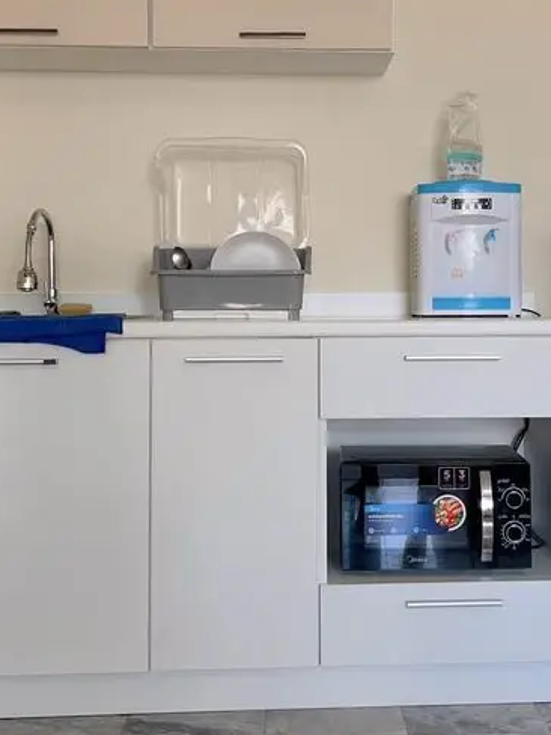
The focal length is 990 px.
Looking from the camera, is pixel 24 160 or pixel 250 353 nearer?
pixel 250 353

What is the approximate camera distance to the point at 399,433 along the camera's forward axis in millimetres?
2706

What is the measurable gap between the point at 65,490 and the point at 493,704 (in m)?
1.05

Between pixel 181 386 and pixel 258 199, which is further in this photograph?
pixel 258 199

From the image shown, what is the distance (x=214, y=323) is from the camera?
2161mm

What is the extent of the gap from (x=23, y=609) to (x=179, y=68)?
1.39 meters

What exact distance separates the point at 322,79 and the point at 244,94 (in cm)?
22

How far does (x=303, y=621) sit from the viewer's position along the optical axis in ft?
7.17

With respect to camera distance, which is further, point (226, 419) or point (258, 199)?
point (258, 199)

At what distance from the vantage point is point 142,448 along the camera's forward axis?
2.17m

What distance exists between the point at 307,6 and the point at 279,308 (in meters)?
0.75

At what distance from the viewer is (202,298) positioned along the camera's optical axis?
7.69 ft

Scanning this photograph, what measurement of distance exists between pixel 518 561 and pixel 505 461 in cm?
23

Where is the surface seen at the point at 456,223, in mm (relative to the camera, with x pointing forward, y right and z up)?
(2378, 446, 354)

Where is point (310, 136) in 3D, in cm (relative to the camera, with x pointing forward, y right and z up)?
(269, 10, 64)

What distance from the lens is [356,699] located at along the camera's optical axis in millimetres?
2236

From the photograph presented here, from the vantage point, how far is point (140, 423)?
217 centimetres

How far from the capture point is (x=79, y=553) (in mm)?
2178

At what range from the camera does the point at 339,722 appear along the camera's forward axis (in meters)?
2.16

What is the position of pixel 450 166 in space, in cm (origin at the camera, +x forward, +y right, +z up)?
(257, 47, 54)

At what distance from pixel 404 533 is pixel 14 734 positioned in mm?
928
